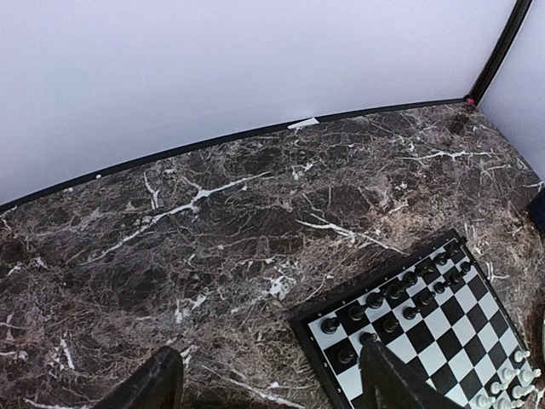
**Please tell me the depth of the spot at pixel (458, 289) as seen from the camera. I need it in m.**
Approx. 0.318 metres.

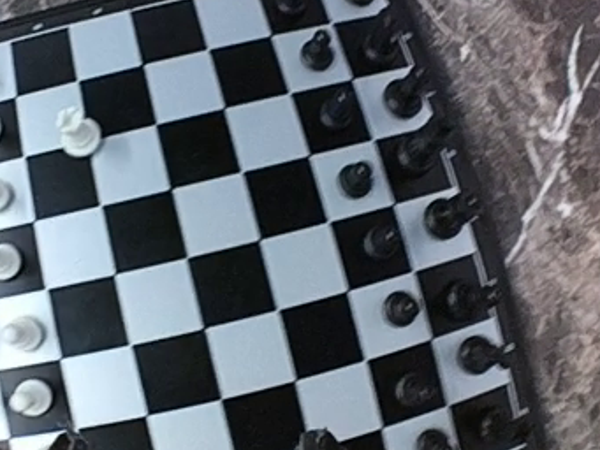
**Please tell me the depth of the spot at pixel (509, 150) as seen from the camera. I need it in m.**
Approx. 0.306 metres.

